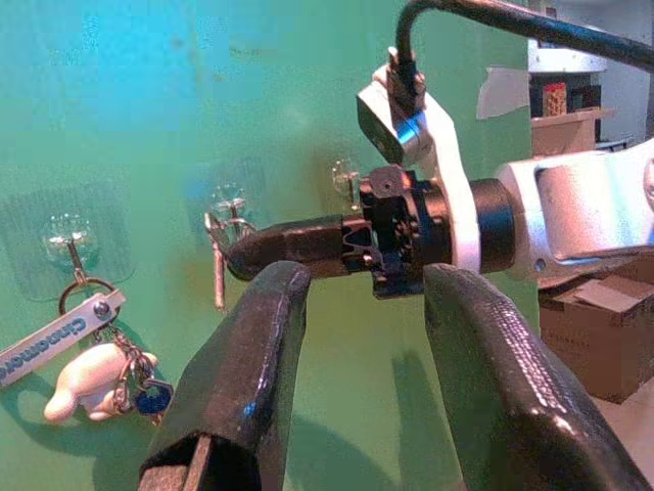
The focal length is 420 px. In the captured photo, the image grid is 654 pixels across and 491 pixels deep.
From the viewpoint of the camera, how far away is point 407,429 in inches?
14.32

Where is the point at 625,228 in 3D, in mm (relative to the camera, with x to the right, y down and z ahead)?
(121, -7, 168)

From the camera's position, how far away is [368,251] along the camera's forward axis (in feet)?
0.671

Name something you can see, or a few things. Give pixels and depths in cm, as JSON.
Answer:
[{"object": "white rounded plush-like charm", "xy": [93, 380], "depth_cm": 20.7}, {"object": "flat silver tag", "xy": [56, 338], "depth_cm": 20.5}]

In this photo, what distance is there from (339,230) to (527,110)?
324mm

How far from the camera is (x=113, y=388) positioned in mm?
212

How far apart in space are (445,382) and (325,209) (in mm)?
219

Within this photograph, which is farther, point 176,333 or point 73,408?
point 176,333

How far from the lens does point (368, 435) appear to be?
1.120 ft

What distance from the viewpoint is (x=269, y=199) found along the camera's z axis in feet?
0.913

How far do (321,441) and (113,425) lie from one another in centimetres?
15.1

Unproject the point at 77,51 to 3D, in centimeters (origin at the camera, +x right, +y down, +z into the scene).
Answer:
(-13.1, -10.1, 21.5)

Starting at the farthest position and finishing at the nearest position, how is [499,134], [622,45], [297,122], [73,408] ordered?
[499,134], [297,122], [73,408], [622,45]

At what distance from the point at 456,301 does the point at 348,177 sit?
0.779ft

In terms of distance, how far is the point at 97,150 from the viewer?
0.223m

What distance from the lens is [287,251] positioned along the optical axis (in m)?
0.218

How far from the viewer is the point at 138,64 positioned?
23.1 cm

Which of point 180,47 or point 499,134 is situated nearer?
point 180,47
